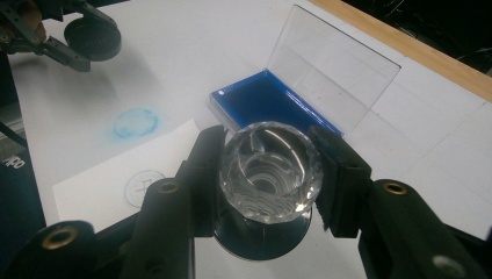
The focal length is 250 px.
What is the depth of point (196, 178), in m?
0.077
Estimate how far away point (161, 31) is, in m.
0.405
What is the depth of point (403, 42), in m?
0.442
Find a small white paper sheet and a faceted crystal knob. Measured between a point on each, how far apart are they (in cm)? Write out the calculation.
Small white paper sheet: pixel (100, 195), depth ≈ 23.3 cm
Faceted crystal knob: pixel (270, 165), depth ≈ 9.2 cm
Difference across the image ≈ 15.0 cm
Depth difference = 23.3 - 9.2 = 14.1 cm
Straight-line distance = √(difference across the image² + depth difference²) = √(15.0² + 14.1²) = 20.6 cm
